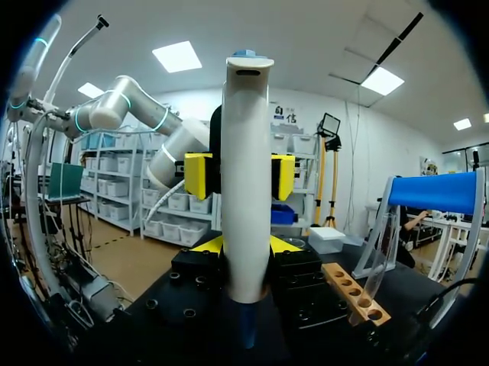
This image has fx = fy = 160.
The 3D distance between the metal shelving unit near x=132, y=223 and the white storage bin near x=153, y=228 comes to 50 cm.
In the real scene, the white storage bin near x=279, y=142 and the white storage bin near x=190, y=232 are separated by 155 cm, point to point.
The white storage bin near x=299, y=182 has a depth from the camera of 184 cm.
